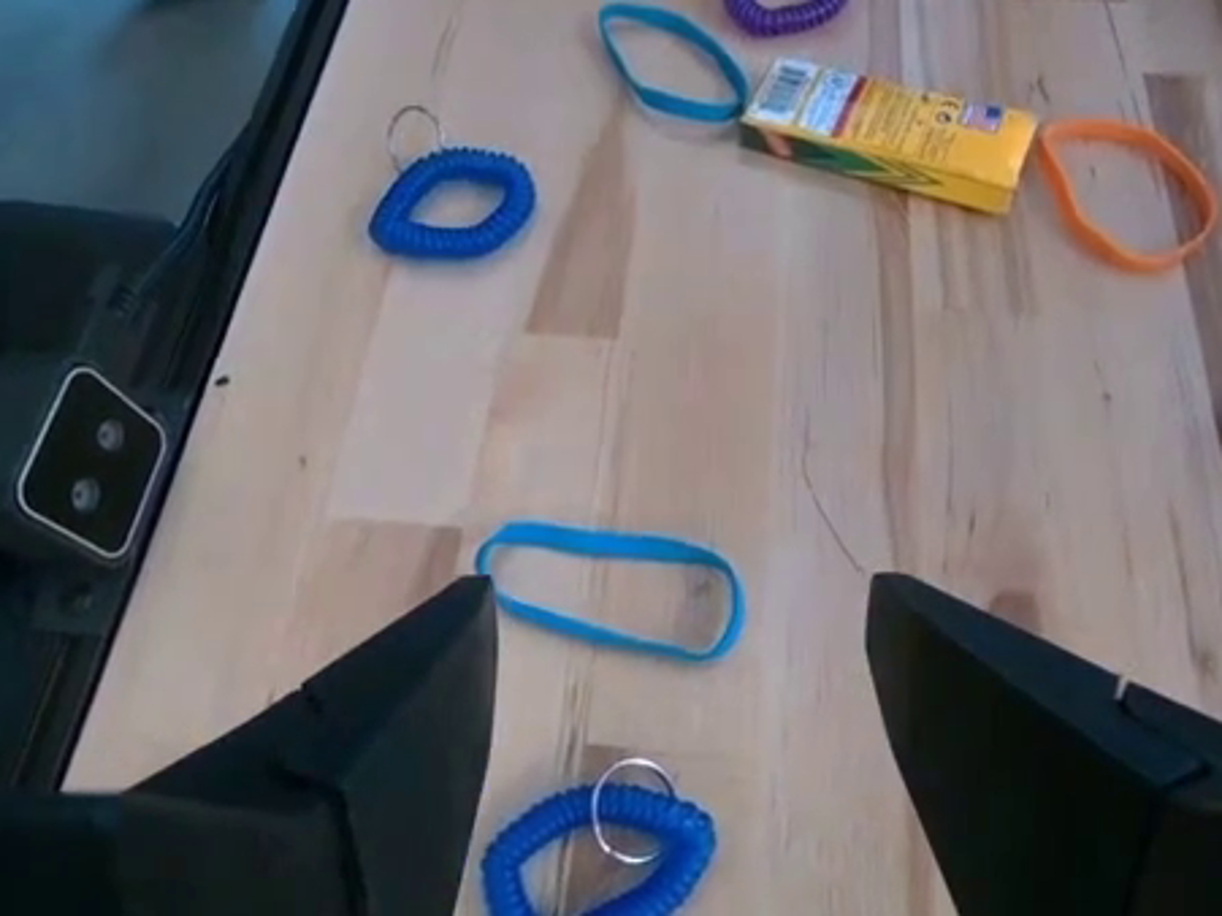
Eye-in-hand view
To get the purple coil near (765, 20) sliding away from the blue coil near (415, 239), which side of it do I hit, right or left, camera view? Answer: left
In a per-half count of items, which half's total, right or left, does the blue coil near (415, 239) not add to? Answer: right
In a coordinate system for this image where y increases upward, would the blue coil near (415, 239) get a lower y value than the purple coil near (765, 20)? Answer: yes
